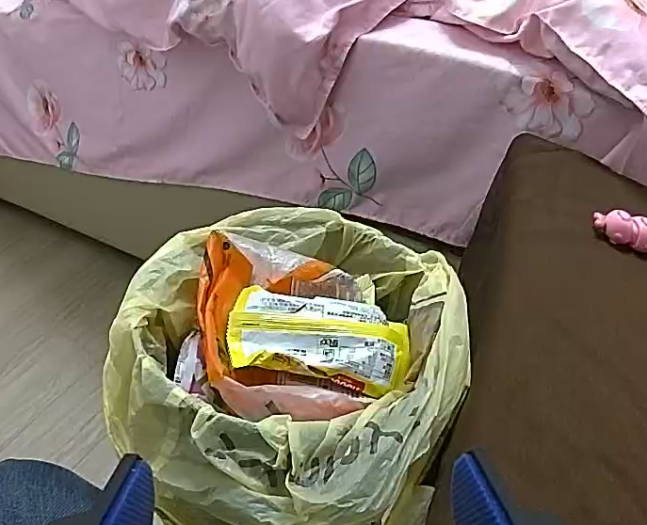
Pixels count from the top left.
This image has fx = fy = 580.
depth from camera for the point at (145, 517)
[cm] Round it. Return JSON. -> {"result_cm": 10}
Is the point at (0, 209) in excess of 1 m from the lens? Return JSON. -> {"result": true}
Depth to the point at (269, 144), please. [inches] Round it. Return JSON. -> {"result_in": 32}
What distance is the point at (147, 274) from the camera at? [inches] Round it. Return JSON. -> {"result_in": 15}
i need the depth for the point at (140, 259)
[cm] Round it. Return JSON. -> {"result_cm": 119}
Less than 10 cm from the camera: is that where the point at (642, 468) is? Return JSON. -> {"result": false}
